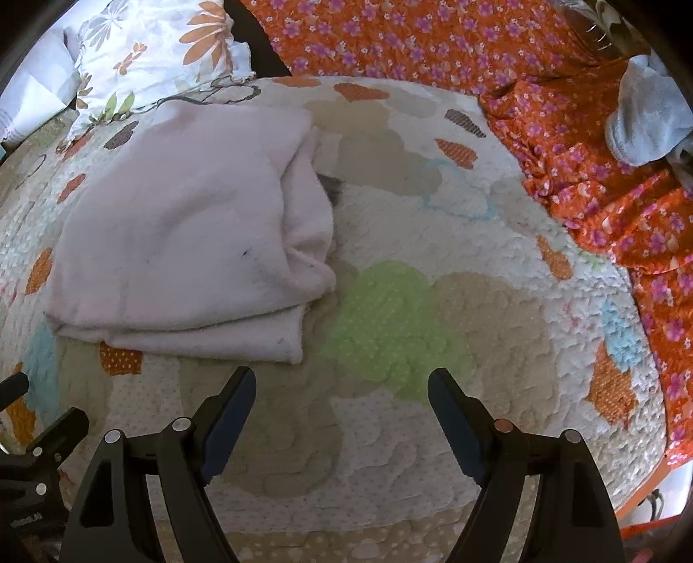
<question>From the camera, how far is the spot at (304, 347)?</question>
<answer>14.0 cm</answer>
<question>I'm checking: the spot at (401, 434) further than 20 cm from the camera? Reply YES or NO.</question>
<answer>NO</answer>
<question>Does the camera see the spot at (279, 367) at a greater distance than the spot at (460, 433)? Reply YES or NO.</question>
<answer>YES</answer>
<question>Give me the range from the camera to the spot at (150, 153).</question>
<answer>15.4 cm</answer>
